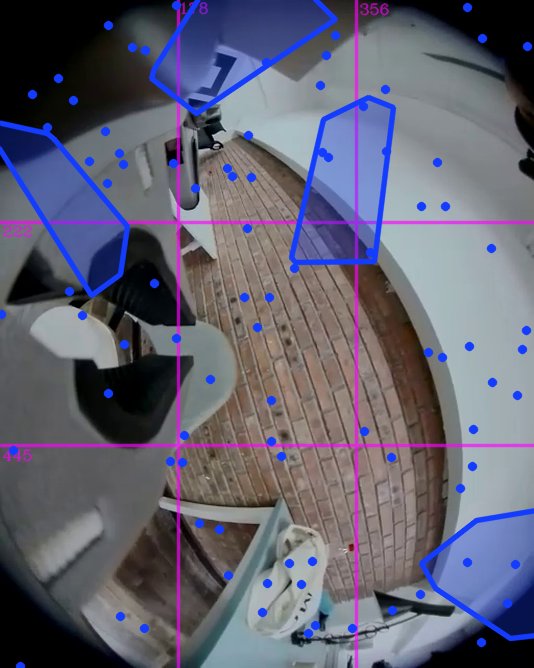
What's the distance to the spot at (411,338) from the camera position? About 19.0 inches.
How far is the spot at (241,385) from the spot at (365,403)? About 18.9 inches.
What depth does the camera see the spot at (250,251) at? About 29.7 inches.
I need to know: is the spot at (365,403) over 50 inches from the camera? No.
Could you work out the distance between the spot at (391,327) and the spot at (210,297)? About 32.0 inches.
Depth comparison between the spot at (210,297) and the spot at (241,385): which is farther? The spot at (210,297).
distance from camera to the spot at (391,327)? About 20.3 inches.
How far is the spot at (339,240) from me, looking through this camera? About 25.2 inches.
